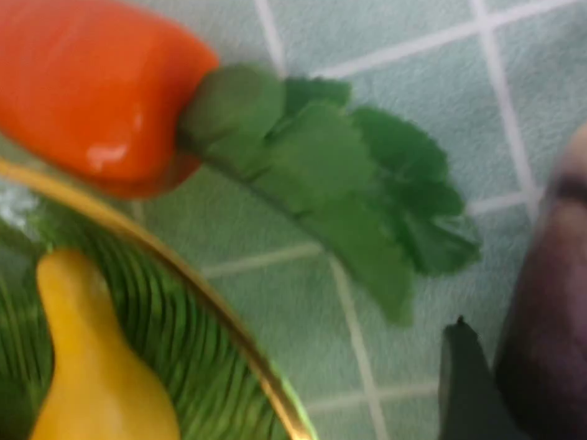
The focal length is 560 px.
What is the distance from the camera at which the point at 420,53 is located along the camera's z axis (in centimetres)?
13.8

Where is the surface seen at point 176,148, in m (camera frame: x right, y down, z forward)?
(-0.025, -0.016, 0.127)

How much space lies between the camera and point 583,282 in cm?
9.1

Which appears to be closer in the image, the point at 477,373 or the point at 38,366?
the point at 477,373

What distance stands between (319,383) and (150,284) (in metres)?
0.050

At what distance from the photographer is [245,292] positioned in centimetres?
14.9

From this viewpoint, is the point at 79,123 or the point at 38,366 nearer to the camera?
the point at 79,123

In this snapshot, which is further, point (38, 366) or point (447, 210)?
point (38, 366)

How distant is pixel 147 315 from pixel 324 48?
0.267 feet

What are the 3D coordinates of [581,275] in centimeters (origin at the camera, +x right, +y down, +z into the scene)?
(4.8, 0.9, 9.1)

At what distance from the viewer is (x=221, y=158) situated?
0.396 feet

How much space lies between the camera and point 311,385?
14.7 cm

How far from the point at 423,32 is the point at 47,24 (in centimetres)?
8.5

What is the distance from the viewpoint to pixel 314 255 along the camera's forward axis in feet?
0.466

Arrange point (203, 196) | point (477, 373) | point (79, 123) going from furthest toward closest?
1. point (203, 196)
2. point (79, 123)
3. point (477, 373)

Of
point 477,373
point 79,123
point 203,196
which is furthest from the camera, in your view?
point 203,196

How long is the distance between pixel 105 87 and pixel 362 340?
8.3cm

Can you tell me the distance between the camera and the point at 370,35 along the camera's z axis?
0.142 meters

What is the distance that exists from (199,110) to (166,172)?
0.017m

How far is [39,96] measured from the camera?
12.5 cm

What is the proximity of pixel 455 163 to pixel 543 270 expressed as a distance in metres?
0.044

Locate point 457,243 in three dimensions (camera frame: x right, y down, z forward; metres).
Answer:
(0.039, 0.005, 0.130)

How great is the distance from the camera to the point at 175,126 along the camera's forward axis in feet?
0.407
